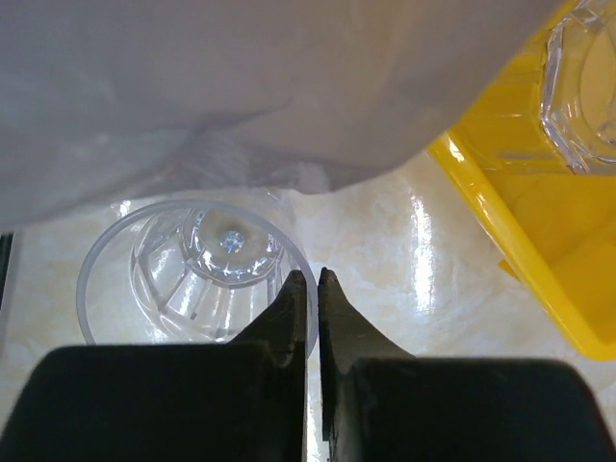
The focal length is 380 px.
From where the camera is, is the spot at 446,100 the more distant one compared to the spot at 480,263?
no
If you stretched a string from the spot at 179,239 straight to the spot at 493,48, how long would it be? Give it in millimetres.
194 mm
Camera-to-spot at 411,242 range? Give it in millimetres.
222 mm
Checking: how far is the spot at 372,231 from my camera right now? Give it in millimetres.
219 mm
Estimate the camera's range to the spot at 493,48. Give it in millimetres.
189 mm
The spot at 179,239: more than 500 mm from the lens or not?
no
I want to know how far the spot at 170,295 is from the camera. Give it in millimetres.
217 mm
